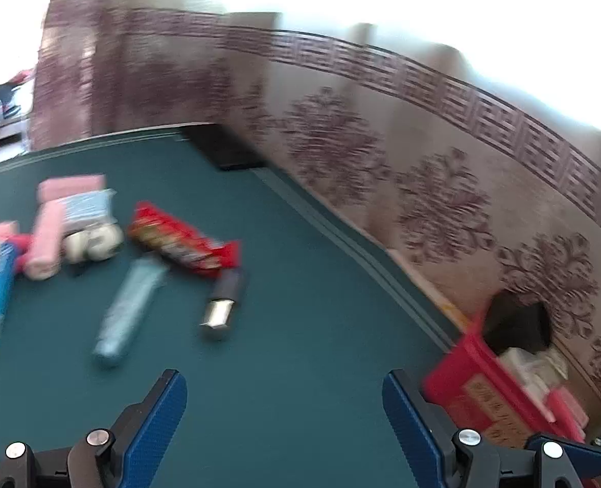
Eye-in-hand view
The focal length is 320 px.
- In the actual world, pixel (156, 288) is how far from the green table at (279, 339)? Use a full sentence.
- Measured in 3D, the distance from pixel (156, 288) to the green table at (279, 339) is 10.6 centimetres.
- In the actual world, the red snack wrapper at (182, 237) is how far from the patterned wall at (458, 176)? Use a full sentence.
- Measured in 3D, the distance from the red snack wrapper at (182, 237) to the patterned wall at (458, 176) is 27.1 centimetres.
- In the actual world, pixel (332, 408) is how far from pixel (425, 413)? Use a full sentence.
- Measured in 3D, the distance from pixel (332, 408) to pixel (425, 413) is 13.1 centimetres.
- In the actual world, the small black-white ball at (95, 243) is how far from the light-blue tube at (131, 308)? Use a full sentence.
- Measured in 3D, the distance from the small black-white ball at (95, 243) to the light-blue tube at (131, 308) is 7.1 centimetres.
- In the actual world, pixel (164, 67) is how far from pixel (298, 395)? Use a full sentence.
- Measured in 3D, the distance from pixel (164, 67) to pixel (298, 395) is 53.1 centimetres.
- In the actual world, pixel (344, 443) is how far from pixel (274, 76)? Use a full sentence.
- Measured in 3D, the distance from pixel (344, 443) to pixel (274, 76) is 43.3 centimetres.
